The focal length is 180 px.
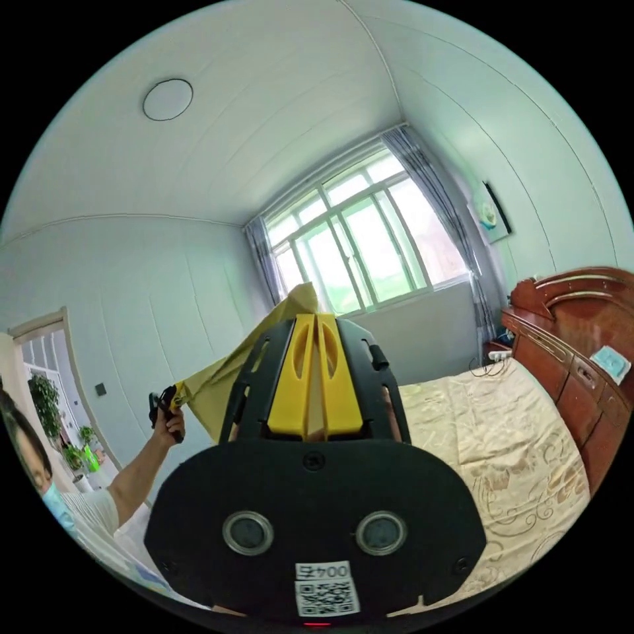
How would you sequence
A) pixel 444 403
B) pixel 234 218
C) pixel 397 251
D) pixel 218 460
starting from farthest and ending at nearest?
pixel 234 218 → pixel 397 251 → pixel 444 403 → pixel 218 460

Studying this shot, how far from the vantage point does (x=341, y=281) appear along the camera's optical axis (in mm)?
2395

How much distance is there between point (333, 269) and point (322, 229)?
59.9 centimetres

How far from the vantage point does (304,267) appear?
2675mm

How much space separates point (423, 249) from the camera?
173.9 cm

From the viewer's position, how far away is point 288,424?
0.061m

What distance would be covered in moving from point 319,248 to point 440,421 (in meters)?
2.399

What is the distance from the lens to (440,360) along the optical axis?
1.747m

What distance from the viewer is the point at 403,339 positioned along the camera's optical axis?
1957 mm

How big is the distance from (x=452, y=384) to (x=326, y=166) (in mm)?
2830

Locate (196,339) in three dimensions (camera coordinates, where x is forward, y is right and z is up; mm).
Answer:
(2011, -1546, -220)

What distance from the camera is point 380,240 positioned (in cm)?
198.4

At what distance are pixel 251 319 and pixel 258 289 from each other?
1.781ft

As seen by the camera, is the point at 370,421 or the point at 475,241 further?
the point at 475,241

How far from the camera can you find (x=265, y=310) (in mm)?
2935

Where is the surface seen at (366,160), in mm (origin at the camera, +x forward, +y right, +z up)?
(1783, 604, 2062)

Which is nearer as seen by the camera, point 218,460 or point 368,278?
point 218,460

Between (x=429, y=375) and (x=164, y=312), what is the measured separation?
10.451 feet

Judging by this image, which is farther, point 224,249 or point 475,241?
point 224,249

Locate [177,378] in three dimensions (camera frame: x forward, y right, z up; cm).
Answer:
(172.0, -165.3, -65.8)

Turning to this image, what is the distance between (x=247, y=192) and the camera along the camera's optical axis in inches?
83.93

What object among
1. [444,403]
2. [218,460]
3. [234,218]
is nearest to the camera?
[218,460]

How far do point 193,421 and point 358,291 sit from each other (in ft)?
8.210
